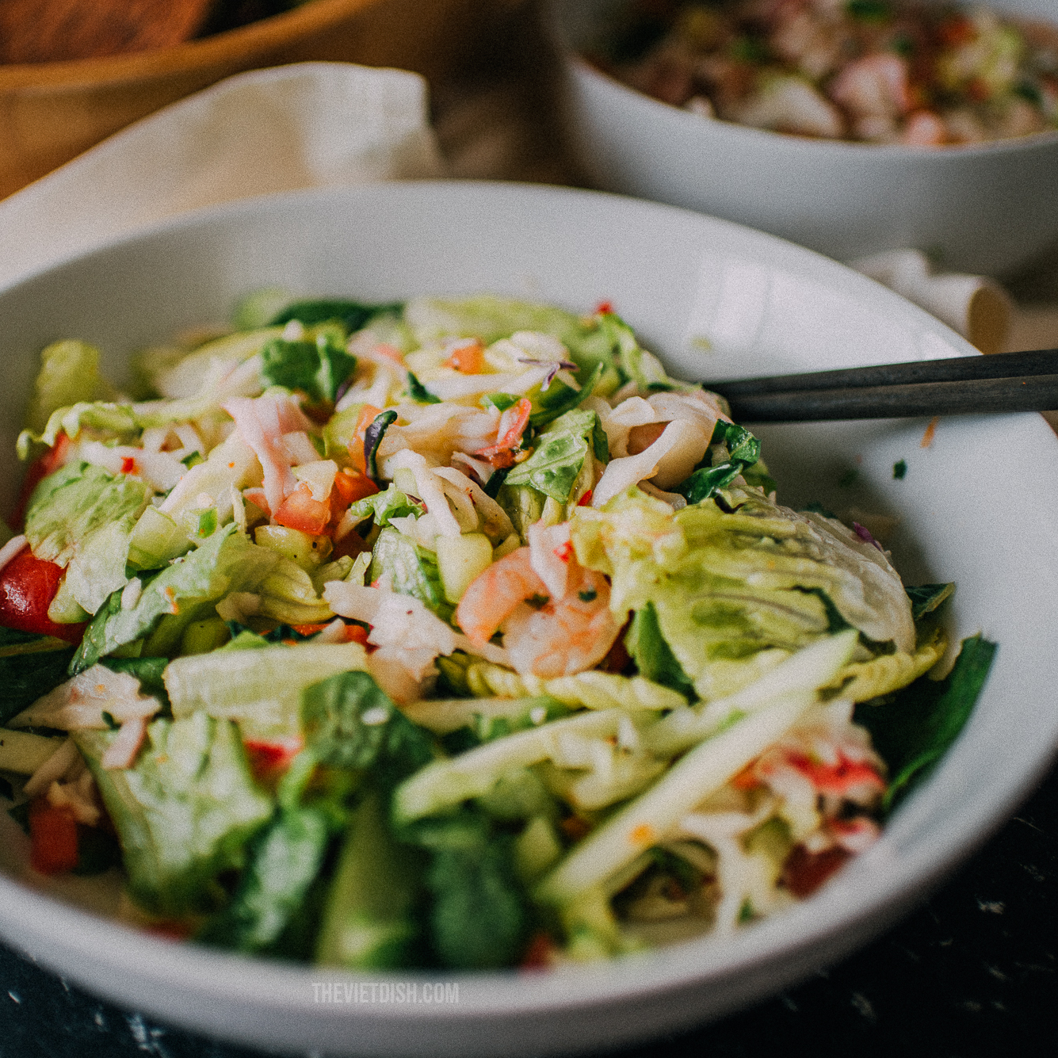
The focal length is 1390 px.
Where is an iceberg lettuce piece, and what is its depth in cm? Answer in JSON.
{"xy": [181, 810], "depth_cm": 24.5}
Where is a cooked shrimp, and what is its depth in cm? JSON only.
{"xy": [540, 616], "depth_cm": 26.2}
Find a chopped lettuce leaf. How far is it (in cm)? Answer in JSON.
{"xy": [176, 597], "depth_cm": 27.1}
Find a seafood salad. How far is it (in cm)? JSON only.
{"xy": [425, 640], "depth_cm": 26.2}
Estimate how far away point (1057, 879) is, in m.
0.27
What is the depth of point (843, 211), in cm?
37.1
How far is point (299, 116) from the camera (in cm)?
38.3
